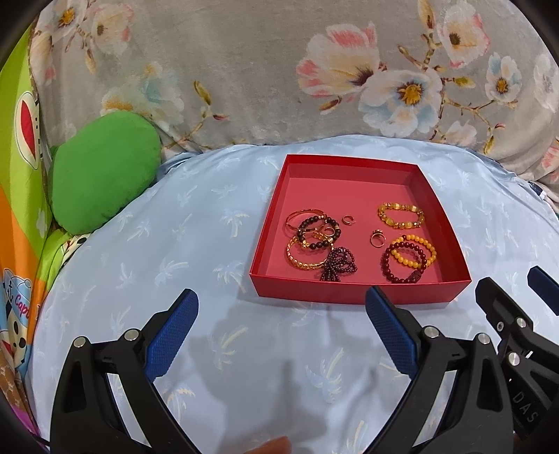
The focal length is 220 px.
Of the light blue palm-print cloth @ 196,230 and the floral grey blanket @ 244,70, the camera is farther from the floral grey blanket.
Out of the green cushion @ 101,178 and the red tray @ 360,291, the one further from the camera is the green cushion.
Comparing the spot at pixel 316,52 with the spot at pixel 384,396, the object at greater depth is the spot at pixel 316,52.
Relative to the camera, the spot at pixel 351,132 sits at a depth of 47.8 cm.
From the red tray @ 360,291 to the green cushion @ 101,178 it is 51.4 cm.
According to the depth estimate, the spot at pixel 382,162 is 33.1 cm from the camera.
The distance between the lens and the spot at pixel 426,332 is 6.2 cm.
